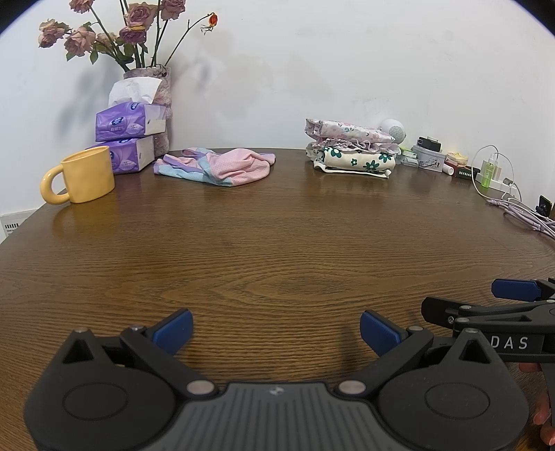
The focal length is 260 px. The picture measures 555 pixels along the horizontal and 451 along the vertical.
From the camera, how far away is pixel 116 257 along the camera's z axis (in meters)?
0.222

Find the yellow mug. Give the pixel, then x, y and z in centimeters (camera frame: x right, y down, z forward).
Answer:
(85, 178), at (-31.0, -11.7, 31.9)

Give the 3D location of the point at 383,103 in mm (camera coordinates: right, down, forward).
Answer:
(326, -453, 645)

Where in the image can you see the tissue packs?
(129, 133)

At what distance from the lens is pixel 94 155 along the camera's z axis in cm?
31.5

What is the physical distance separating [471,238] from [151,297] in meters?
0.412

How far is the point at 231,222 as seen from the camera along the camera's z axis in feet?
0.957

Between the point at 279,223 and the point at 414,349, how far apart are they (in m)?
0.232

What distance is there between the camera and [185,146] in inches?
26.15

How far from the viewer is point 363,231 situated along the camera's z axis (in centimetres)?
29.3

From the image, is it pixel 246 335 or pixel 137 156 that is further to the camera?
pixel 137 156

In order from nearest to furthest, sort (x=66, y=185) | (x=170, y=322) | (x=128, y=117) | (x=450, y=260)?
(x=170, y=322)
(x=450, y=260)
(x=66, y=185)
(x=128, y=117)

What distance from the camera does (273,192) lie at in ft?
1.247

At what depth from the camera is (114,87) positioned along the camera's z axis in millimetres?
409

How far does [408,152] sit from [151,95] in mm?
717

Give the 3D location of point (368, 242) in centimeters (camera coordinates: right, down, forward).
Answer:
(10.1, -1.0, 27.3)

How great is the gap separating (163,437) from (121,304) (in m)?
0.165

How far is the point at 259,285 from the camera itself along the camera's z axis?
20.5cm

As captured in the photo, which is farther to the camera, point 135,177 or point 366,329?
point 135,177
